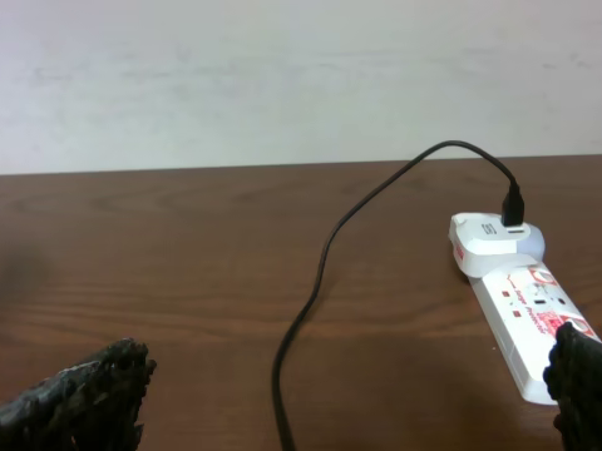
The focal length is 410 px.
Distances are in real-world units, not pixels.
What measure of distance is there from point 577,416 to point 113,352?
0.10 m

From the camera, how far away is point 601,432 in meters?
0.08

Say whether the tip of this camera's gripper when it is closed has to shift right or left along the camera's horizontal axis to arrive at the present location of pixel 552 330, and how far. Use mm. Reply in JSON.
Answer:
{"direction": "right", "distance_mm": 168}

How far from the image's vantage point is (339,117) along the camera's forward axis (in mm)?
579

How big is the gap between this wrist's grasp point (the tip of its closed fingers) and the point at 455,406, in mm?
204

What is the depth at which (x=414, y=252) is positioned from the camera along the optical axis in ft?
1.32

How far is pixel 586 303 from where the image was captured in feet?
1.05

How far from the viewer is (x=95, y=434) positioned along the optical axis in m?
0.08

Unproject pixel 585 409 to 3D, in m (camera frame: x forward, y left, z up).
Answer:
(0.078, -0.058, -0.038)

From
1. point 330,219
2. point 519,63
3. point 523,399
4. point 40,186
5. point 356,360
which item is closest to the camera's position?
point 523,399

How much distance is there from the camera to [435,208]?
47.4 cm

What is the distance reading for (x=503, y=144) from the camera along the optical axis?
0.58m

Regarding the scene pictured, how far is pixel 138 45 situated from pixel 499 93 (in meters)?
0.49

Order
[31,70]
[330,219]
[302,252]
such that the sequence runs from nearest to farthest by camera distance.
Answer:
[302,252] < [330,219] < [31,70]

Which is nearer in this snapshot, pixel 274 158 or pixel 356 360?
pixel 356 360

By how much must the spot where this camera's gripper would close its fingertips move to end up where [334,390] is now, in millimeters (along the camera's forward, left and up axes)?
(184, -15, -79)

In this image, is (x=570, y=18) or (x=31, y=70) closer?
(x=570, y=18)

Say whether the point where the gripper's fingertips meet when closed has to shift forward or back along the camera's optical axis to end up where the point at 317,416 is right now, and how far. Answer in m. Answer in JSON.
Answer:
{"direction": "forward", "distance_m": 0.168}

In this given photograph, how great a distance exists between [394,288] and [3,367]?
315 mm

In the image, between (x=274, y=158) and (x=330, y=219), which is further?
(x=274, y=158)

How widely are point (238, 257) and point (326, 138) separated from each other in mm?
257

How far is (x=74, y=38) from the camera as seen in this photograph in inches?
21.77

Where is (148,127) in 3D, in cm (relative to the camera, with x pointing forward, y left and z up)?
(60.8, 21.9, 14.3)

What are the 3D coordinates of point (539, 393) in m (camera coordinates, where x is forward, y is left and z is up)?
(0.246, -0.153, -0.108)

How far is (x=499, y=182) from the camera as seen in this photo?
51.7cm

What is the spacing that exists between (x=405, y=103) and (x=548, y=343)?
394 millimetres
